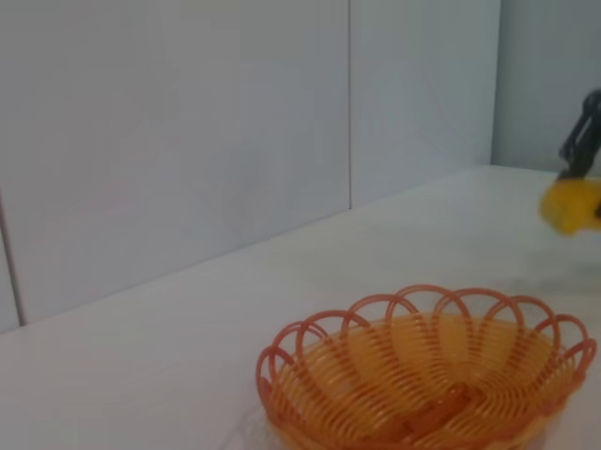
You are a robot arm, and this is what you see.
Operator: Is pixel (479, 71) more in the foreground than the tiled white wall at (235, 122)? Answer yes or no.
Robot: No.
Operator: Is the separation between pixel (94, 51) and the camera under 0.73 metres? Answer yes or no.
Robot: Yes.
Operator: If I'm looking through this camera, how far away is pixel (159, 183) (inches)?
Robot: Maybe 18.6 inches.
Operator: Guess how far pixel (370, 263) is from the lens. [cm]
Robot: About 51.6 centimetres from the camera.
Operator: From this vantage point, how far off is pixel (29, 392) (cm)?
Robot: I'd estimate 34.5 centimetres.
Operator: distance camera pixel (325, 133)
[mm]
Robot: I'd estimate 612 millimetres.
